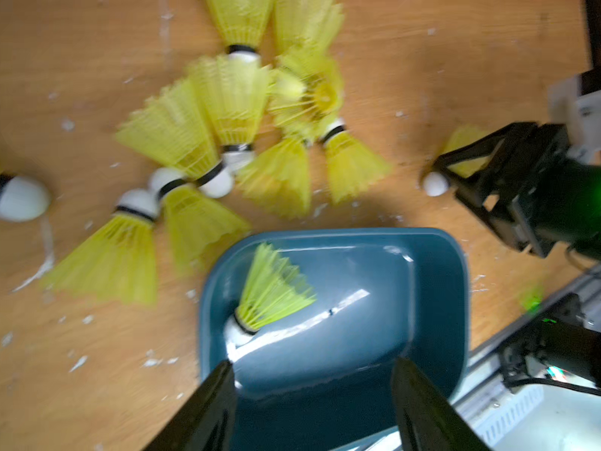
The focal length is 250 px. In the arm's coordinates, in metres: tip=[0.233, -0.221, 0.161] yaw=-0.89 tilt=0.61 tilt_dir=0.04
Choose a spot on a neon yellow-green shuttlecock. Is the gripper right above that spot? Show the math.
Neon yellow-green shuttlecock: pixel (307, 21)
Where the gripper would land: (251, 296)
Error right in the image ≈ 0.046 m
Error up in the image ≈ 0.215 m
Image right, in the arm's axes = (cos(yaw), sin(yaw)) = (cos(-0.89), sin(-0.89)) = (0.629, -0.777)
Image up, in the arm's axes = (-sin(yaw), cos(yaw)) = (0.777, 0.629)
Move = error right * image right + error up * image up = 0.046 * (0.629, -0.777) + 0.215 * (0.777, 0.629) = (0.196, 0.099) m
New position = tip + move = (0.233, -0.221) + (0.196, 0.099) = (0.429, -0.122) m
Length of the move = sqrt(0.196^2 + 0.099^2) = 0.220 m
Lined up (within 0.02 m)? 0.220 >= 0.02, so no
